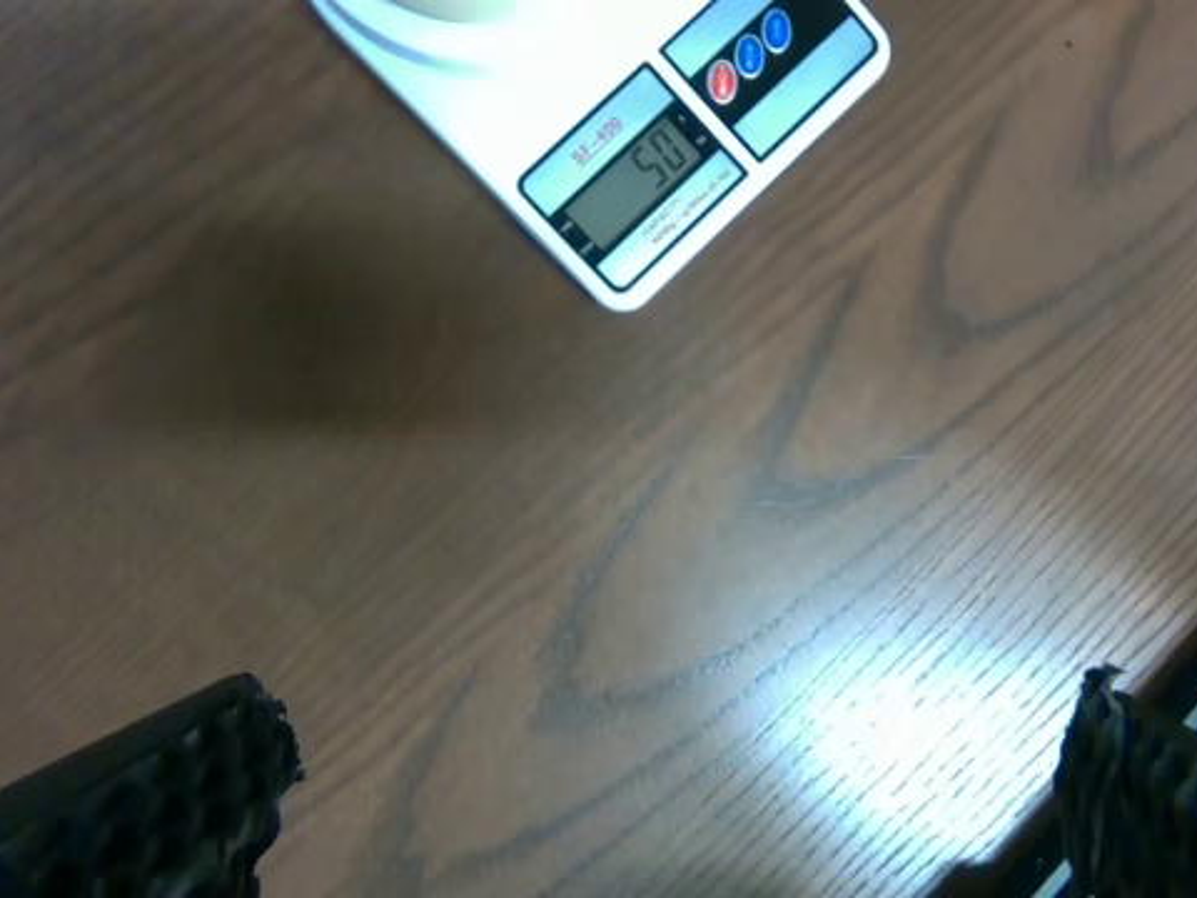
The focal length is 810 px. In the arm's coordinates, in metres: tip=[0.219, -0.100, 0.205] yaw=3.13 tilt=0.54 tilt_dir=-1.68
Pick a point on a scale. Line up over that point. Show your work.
Scale: at (629, 111)
Spot straight below the gripper: (646, 584)
Gap right in the picture ≈ -0.009 m
Gap up in the picture ≈ 0.174 m
Picture right, in the arm's axes = (cos(yaw), sin(yaw)) = (cos(3.13), sin(3.13)) = (-1.000, 0.012)
Picture up, in the arm's axes = (-sin(yaw), cos(yaw)) = (-0.012, -1.000)
Move = gap right × picture right + gap up × picture up = -0.009 × (-1.000, 0.012) + 0.174 × (-0.012, -1.000) = (0.007, -0.174) m
New position = tip + move = (0.219, -0.100) + (0.007, -0.174) = (0.226, -0.274) m
Length of the move = √(0.007² + (-0.174)²) = 0.174 m
Lined up to begin with (within 0.02 m)? 0.174 ≥ 0.02, so no
